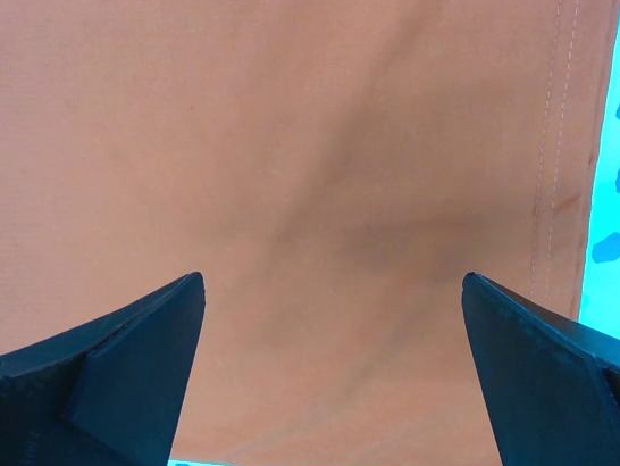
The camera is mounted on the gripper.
(1) depth from camera for the spot at pixel <505, 291>
(in meters) Just the number.
Solution: 0.123
(2) How far off is the spot at pixel <445, 207> from the spot at pixel <505, 291>, in meters? Just the number.
Solution: 0.076
(3) Depth estimate for the spot at pixel <520, 188>, please. (in meters) Just the number.
Solution: 0.183
(4) Estimate how far the spot at pixel <520, 188> lies from the spot at pixel <142, 347> in the physical scene. (in meters) Just the number.
Solution: 0.156
(5) Estimate the real-world distance between the spot at pixel <36, 318> and the spot at pixel <553, 430>. (in meters) Just the number.
Solution: 0.278
(6) The spot at pixel <553, 430> nearer to the lens than the spot at pixel <445, 207>?
Solution: yes
(7) Give the depth of the spot at pixel <275, 265> relative to the camera. (in meters) Just the number.
Solution: 0.222
(8) Which object lies further away from the lens, the spot at pixel <142, 347> or the spot at pixel <36, 318>?
Solution: spot at pixel <36, 318>
